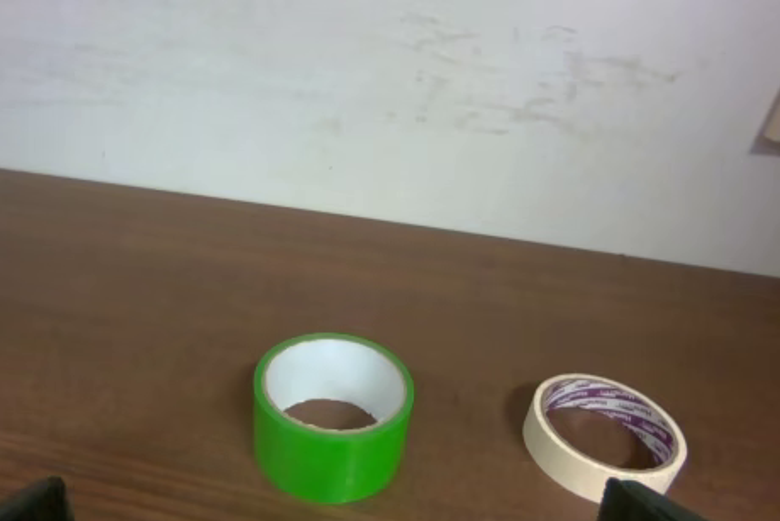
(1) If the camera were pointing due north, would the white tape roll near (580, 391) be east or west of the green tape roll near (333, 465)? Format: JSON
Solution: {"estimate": "east"}
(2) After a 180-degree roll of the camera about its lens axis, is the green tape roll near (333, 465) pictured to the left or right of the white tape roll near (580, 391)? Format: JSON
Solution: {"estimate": "right"}
